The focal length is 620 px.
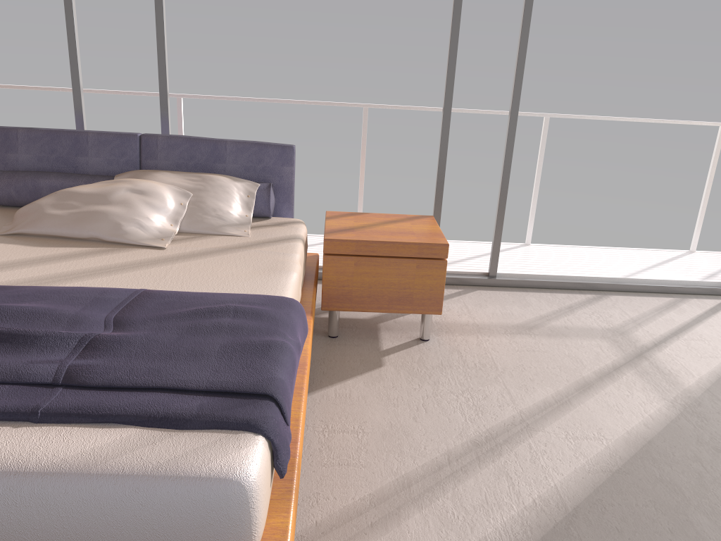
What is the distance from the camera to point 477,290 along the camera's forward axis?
412cm

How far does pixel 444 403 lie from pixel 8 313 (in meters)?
1.74

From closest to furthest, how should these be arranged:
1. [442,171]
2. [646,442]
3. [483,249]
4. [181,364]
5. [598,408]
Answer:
[181,364], [646,442], [598,408], [442,171], [483,249]

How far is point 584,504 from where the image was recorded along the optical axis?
2186 millimetres

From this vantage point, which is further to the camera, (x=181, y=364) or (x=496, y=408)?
(x=496, y=408)

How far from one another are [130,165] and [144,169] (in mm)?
78

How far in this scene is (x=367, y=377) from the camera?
295 cm

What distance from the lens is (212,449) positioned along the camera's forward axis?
1451mm

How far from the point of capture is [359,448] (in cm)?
242

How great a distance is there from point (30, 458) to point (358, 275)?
195cm

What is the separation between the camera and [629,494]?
2.25 m

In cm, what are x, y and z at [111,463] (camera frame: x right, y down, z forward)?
(-55, 43, 138)

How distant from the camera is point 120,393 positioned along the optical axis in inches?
63.7

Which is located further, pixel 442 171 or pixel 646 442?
pixel 442 171

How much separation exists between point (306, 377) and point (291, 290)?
1.16 feet

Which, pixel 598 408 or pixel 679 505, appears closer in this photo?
pixel 679 505

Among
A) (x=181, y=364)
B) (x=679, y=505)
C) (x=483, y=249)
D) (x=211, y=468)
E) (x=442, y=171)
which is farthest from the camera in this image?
(x=483, y=249)

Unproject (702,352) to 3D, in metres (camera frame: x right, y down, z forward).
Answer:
(1.86, 0.45, 3.40)

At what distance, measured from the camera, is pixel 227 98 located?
4.47m

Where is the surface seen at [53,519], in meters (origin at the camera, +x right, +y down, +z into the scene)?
(-0.67, 0.54, 1.36)

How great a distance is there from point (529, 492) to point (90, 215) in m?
2.19

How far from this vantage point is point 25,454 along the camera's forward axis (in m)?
1.39

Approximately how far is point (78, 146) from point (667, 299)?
3752 mm
